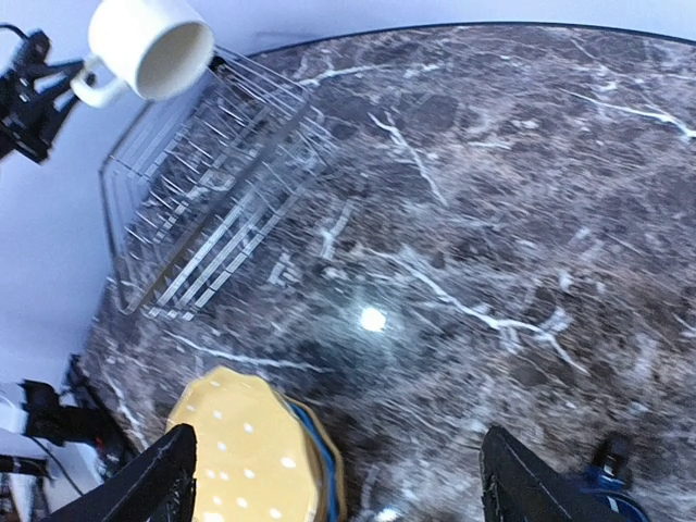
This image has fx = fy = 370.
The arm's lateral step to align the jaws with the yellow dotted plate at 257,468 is 0.07 m to the left.
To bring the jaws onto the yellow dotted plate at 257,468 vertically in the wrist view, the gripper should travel 0.18 m down.
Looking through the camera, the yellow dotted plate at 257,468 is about 0.27 m away.
